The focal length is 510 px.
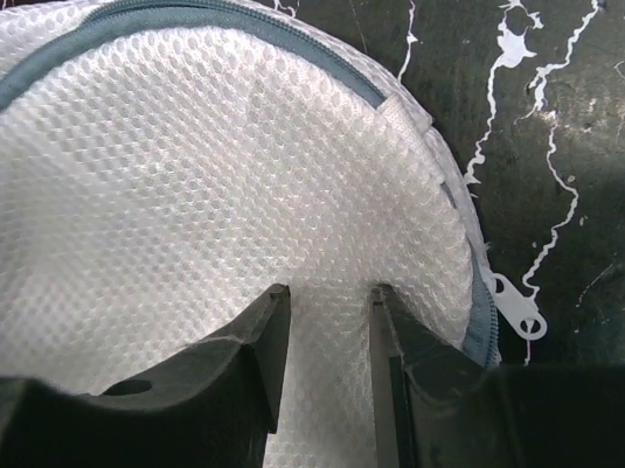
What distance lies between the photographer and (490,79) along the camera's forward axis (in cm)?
13.2

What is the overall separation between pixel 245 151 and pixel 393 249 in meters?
0.047

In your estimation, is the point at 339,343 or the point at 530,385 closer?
the point at 530,385

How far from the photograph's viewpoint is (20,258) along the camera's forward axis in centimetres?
16.4

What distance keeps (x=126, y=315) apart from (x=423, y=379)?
0.118 metres

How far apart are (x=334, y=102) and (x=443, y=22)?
44 mm

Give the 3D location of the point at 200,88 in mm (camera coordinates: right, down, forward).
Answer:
(-28, -37, 131)

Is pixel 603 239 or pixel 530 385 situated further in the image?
pixel 603 239

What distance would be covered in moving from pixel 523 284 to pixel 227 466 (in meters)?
0.091

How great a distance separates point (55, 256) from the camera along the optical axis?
0.163 meters

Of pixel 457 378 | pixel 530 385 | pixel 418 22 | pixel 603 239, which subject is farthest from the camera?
pixel 418 22

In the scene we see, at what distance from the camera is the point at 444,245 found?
12.6cm

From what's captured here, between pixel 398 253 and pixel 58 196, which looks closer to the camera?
pixel 398 253

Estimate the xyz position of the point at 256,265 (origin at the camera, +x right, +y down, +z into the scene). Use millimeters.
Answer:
(-16, 9, 151)

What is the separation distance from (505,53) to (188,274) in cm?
11.0

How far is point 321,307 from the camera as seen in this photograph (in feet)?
0.477

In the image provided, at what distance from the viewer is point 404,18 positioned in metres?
0.144

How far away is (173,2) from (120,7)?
0.014 metres

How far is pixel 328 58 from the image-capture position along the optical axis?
0.402ft

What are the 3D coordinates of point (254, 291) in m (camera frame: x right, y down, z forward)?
(-0.017, 0.017, 0.154)

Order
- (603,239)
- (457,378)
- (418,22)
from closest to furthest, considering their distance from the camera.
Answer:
(457,378)
(603,239)
(418,22)

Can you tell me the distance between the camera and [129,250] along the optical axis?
15.8 centimetres

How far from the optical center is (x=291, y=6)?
0.164m
